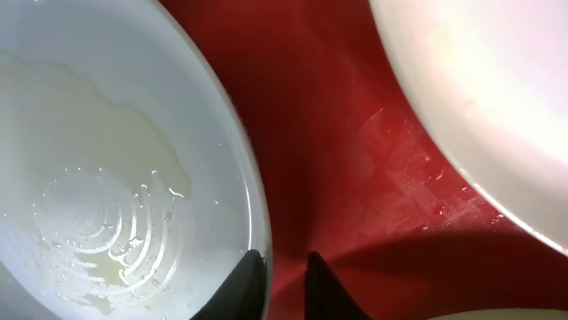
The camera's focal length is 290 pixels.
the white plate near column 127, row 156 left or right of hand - Left.
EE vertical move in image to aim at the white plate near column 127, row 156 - Up.
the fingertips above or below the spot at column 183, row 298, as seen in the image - Above.
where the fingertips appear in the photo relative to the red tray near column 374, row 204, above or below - Below.
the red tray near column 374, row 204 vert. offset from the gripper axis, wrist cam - Up by 2 centimetres.
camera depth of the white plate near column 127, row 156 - 11 centimetres.
